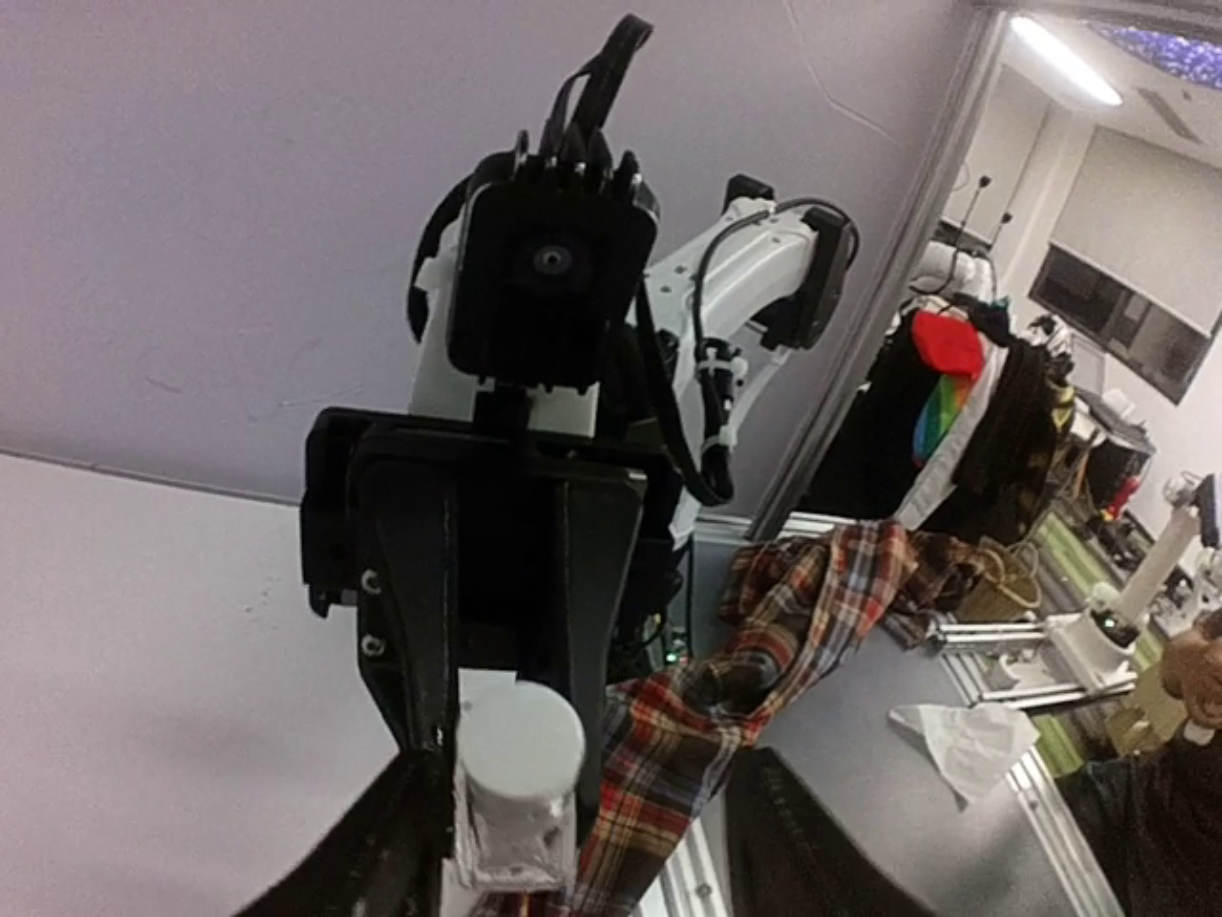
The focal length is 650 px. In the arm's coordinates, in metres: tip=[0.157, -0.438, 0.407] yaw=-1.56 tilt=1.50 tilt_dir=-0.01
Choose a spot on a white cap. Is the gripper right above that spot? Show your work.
White cap: at (520, 734)
Where the gripper would land: (574, 814)
Error right in the image ≈ -0.015 m
Error up in the image ≈ -0.009 m, ignoring height (the point only appears above the landing spot because of the viewpoint)
Image right, in the arm's axes = (cos(yaw), sin(yaw)) = (cos(-1.56), sin(-1.56)) = (0.011, -1.000)
Image up, in the arm's axes = (-sin(yaw), cos(yaw)) = (1.000, 0.011)
Move = error right · image right + error up · image up = -0.015 · (0.011, -1.000) + (-0.009) · (1.000, 0.011) = (-0.009, 0.015) m
Goal = tip + move = (0.157, -0.438) + (-0.009, 0.015) = (0.148, -0.423) m
Distance to move = √((-0.009)² + 0.015²) = 0.017 m
Lined up (within 0.02 m)? 0.017 < 0.02, so yes
